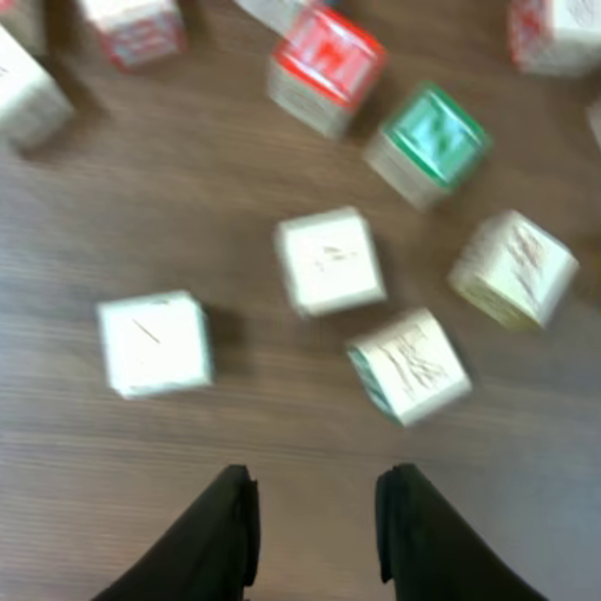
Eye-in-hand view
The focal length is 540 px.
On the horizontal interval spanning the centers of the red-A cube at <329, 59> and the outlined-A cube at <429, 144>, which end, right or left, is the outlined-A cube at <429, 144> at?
right

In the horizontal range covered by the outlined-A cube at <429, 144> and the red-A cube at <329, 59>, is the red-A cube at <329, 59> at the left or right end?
left

